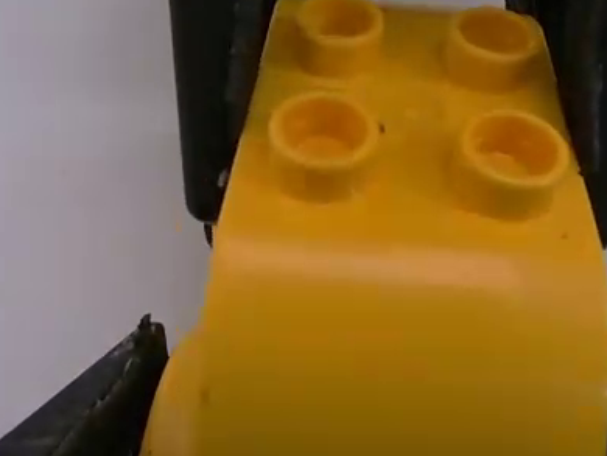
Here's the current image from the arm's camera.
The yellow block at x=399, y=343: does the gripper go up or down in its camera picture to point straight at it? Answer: up
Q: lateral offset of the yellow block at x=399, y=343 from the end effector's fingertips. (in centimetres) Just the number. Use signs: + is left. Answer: -0.4
